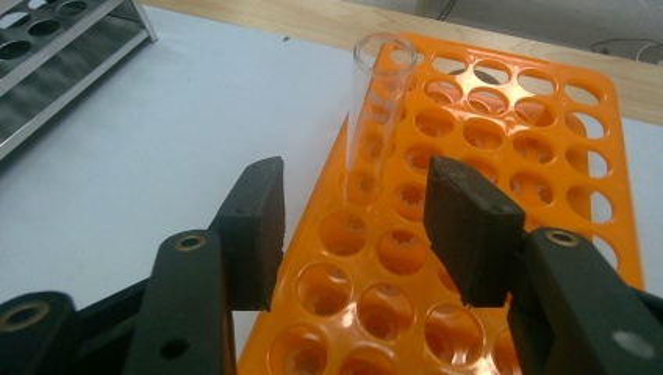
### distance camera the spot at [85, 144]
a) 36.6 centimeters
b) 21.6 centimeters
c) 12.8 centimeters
b

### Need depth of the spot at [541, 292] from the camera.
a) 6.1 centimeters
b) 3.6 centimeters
a

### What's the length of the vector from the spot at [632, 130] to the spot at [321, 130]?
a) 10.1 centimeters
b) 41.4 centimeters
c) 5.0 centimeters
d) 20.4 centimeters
d

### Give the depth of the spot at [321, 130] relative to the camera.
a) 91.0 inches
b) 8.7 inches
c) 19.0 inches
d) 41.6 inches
b

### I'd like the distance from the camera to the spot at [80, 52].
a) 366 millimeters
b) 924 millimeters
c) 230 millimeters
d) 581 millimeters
c

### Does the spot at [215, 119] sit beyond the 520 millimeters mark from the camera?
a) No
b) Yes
a

